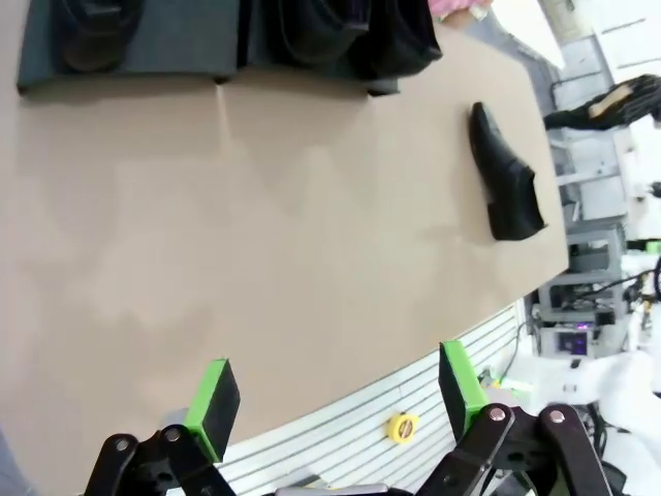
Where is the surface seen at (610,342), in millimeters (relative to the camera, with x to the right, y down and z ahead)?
(2097, 668, 2231)

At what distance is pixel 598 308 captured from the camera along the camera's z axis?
7.733ft

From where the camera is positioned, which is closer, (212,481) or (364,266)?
(212,481)

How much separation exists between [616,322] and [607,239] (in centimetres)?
62.6

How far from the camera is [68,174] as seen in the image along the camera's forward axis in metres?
0.286

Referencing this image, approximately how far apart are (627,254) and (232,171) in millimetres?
2720

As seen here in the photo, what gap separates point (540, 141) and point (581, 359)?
0.574 m

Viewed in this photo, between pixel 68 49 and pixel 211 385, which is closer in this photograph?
pixel 211 385

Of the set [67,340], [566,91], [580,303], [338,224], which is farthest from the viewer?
[566,91]

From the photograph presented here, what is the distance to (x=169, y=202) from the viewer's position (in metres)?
0.346

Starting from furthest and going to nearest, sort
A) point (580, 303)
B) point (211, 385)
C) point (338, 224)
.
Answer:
point (580, 303), point (338, 224), point (211, 385)

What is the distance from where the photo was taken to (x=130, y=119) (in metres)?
0.323

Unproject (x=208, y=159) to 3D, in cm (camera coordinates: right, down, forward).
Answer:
(-13.1, -9.9, 37.1)

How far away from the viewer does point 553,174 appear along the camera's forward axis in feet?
2.931

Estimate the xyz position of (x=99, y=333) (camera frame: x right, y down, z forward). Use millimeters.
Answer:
(-216, 73, 296)

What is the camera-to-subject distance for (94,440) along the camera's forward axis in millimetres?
278

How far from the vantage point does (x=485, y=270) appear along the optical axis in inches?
25.50

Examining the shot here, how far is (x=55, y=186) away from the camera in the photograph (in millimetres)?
278

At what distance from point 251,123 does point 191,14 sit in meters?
0.145

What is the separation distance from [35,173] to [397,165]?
0.459 metres

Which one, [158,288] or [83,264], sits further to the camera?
[158,288]

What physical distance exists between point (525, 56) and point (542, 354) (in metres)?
2.932

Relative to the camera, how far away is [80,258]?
0.291m
